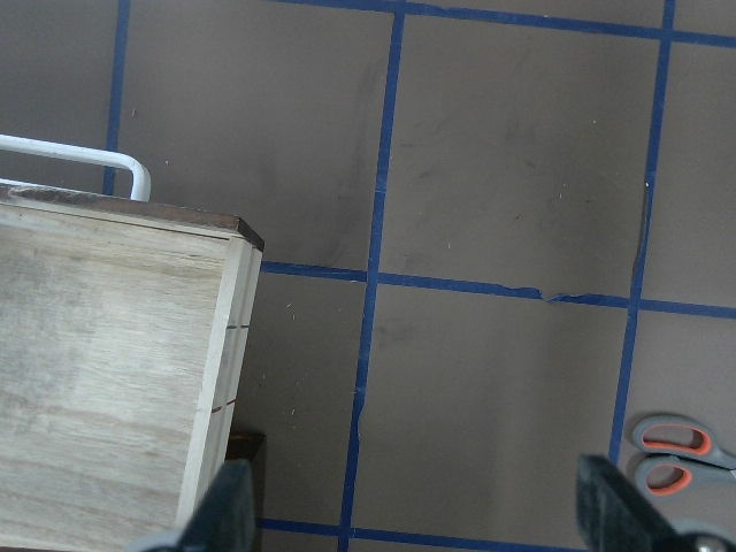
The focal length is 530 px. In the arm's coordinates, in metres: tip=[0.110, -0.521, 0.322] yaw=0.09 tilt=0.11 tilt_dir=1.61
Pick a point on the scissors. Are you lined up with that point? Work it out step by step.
Scissors: pixel (696, 462)
Spot straight below the gripper: (385, 344)
Offset right in the picture: about 0.281 m
Offset up in the picture: about -0.115 m
Picture right, in the arm's axes = (cos(yaw), sin(yaw)) = (cos(0.09), sin(0.09)) = (0.996, 0.090)
Picture up, in the arm's axes = (-sin(yaw), cos(yaw)) = (-0.090, 0.996)
Move = offset right * picture right + offset up * picture up = 0.281 * (0.996, 0.090) + (-0.115) * (-0.090, 0.996) = (0.290, -0.089) m
Target = tip + move = (0.110, -0.521) + (0.290, -0.089) = (0.400, -0.610) m
Distance to move = sqrt(0.290^2 + (-0.089)^2) = 0.303 m
Lined up (within 0.02 m)? 0.303 >= 0.02, so no
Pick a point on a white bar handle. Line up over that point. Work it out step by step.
White bar handle: pixel (16, 144)
Spot straight below the gripper: (385, 344)
Offset right in the picture: about -0.251 m
Offset up in the picture: about 0.154 m
Picture right, in the arm's axes = (cos(yaw), sin(yaw)) = (cos(0.09), sin(0.09)) = (0.996, 0.090)
Picture up, in the arm's axes = (-sin(yaw), cos(yaw)) = (-0.090, 0.996)
Move = offset right * picture right + offset up * picture up = -0.251 * (0.996, 0.090) + 0.154 * (-0.090, 0.996) = (-0.264, 0.131) m
Target = tip + move = (0.110, -0.521) + (-0.264, 0.131) = (-0.154, -0.390) m
Distance to move = sqrt((-0.264)^2 + 0.131^2) = 0.295 m
Lined up before the move (within 0.02 m)? 0.295 >= 0.02, so no
